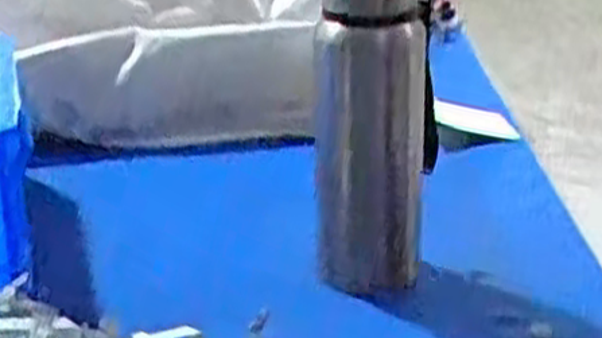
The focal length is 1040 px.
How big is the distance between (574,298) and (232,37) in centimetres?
39.4

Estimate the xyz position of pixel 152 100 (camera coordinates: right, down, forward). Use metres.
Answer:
(-0.129, -0.060, 0.925)

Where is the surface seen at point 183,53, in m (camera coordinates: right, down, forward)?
(-0.101, -0.100, 0.912)

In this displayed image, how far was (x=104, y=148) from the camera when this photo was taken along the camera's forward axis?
889 mm

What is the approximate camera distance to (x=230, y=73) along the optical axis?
932mm

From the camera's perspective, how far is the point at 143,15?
3.108 ft

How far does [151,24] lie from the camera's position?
3.100 feet

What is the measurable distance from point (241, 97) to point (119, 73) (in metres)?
0.111

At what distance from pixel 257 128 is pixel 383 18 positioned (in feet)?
1.175

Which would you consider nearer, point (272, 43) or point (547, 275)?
point (547, 275)

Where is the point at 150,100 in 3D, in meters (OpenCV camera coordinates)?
(-0.131, -0.060, 0.922)

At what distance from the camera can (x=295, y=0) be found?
0.980 meters

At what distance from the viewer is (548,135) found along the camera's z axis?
2.260 m

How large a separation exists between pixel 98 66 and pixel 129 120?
0.059 metres

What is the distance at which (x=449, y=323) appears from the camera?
25.54 inches

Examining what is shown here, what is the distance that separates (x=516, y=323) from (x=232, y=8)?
0.431m

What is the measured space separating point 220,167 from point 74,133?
0.124 meters

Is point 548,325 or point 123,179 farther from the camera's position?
point 123,179

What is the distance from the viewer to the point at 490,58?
2.313 m

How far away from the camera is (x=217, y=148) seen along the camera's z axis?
91.2 cm

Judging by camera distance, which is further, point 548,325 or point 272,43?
point 272,43
